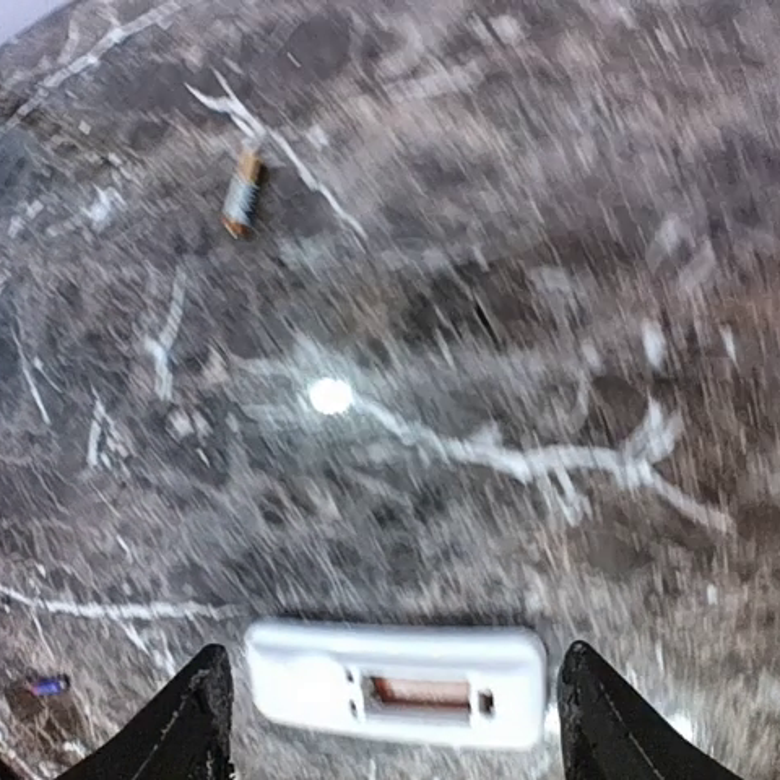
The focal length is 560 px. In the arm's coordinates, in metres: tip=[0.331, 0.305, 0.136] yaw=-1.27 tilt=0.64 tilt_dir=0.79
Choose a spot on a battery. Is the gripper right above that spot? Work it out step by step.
Battery: at (242, 190)
Where the gripper would land: (499, 554)
Gap right in the picture ≈ -0.121 m
Gap up in the picture ≈ 0.170 m
Picture right, in the arm's axes = (cos(yaw), sin(yaw)) = (cos(-1.27), sin(-1.27)) = (0.296, -0.955)
Picture up, in the arm's axes = (-sin(yaw), cos(yaw)) = (0.955, 0.296)
Move = gap right × picture right + gap up × picture up = -0.121 × (0.296, -0.955) + 0.170 × (0.955, 0.296) = (0.127, 0.166) m
Target = tip + move = (0.331, 0.305) + (0.127, 0.166) = (0.458, 0.471) m
Length of the move = √(0.127² + 0.166²) = 0.209 m
Lined up (within 0.02 m)? 0.209 ≥ 0.02, so no
